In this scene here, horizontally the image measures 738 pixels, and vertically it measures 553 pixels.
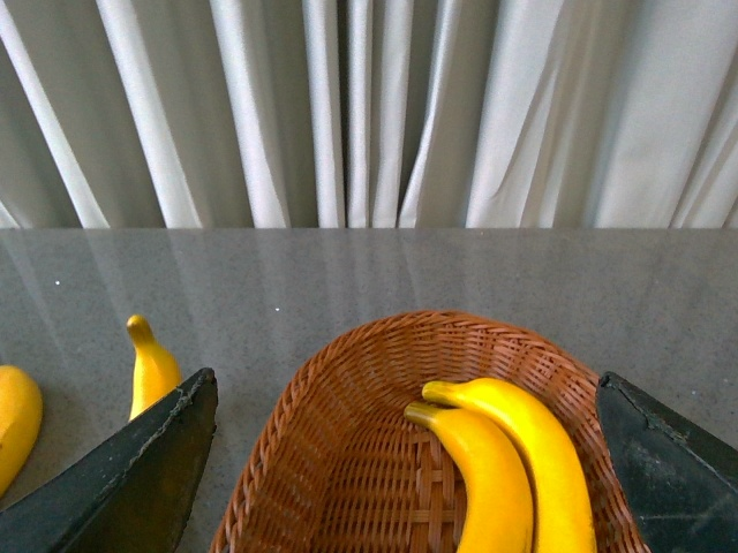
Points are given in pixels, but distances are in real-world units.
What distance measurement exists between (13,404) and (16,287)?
275 millimetres

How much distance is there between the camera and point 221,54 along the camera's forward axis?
22.17 inches

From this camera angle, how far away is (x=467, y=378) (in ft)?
1.285

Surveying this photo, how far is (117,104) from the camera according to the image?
628mm

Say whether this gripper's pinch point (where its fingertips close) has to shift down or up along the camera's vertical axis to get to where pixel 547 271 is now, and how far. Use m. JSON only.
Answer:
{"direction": "up", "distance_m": 0.036}

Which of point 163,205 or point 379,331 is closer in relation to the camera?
point 379,331

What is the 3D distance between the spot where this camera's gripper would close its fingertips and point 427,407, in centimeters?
26.2

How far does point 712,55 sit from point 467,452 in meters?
0.532

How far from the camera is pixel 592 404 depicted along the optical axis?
0.321 metres

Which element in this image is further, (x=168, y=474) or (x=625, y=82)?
(x=625, y=82)

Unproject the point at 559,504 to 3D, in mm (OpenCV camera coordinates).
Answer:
(112, 130, 267)

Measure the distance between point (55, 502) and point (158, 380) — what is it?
314mm

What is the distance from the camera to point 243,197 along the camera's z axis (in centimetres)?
70.3

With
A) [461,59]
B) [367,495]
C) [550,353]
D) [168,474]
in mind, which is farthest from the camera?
[461,59]

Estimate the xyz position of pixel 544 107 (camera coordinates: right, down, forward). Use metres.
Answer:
(0.214, -0.213, 0.555)

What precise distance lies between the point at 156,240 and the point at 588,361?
1.916ft

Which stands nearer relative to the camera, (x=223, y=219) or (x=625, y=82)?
(x=625, y=82)

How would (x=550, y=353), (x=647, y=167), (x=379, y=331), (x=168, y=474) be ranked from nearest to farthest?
(x=168, y=474)
(x=550, y=353)
(x=379, y=331)
(x=647, y=167)

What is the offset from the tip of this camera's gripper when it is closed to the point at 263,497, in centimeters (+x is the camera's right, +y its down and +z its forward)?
(-7.1, 10.5, 17.1)

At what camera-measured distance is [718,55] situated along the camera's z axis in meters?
0.511

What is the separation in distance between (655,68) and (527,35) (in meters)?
0.164

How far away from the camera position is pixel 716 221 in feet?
2.141

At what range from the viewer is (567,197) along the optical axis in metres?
0.649

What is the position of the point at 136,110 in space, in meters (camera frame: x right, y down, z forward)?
(-0.303, -0.225, 0.594)

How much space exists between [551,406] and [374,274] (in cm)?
28.5

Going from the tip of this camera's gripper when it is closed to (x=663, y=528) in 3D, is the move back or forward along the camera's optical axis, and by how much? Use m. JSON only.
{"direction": "back", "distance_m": 0.020}

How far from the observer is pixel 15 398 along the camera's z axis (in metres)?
0.367
